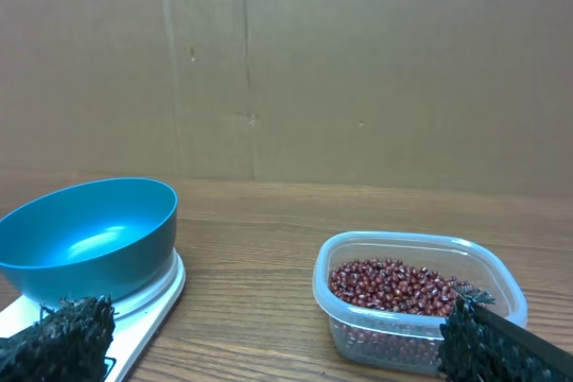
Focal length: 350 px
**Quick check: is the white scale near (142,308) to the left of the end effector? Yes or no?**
Yes

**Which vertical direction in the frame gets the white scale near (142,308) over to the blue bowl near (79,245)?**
up

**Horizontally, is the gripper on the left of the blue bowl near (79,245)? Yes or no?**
No

